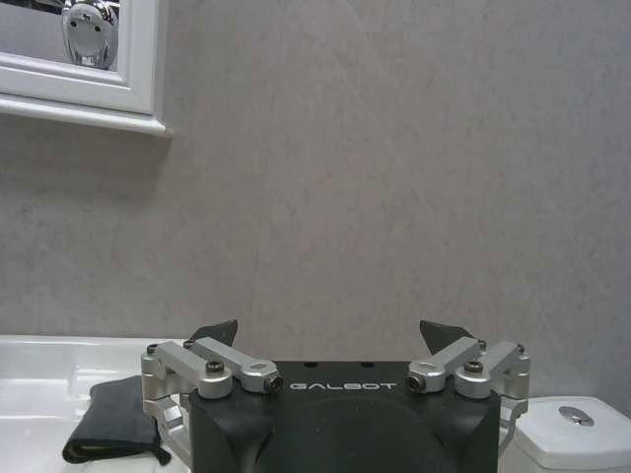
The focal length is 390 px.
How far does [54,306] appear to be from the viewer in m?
0.66

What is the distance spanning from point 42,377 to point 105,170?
36.8cm

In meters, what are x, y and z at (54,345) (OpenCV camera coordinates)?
(-0.434, 0.180, 0.646)

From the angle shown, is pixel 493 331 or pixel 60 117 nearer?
pixel 60 117

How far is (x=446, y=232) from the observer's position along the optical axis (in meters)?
0.69

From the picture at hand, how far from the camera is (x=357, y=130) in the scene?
0.65 metres

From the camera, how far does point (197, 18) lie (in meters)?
0.60

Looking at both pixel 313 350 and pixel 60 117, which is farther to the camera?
pixel 313 350

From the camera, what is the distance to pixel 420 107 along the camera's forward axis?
64.9cm

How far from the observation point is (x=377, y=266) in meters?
0.71

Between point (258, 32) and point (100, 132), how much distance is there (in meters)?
0.30

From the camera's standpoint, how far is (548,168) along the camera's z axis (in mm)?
670

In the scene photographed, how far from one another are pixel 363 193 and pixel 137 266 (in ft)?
1.36

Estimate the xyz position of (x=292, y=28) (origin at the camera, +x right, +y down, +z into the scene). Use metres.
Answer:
(-0.030, -0.342, 0.618)

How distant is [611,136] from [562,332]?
1.226ft

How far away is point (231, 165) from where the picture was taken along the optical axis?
654 millimetres

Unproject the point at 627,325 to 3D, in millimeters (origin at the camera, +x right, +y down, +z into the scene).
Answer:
(635, 173, 765)

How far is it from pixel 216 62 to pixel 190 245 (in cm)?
30.9

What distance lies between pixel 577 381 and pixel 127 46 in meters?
0.99

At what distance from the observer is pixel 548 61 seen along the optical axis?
64.5 centimetres
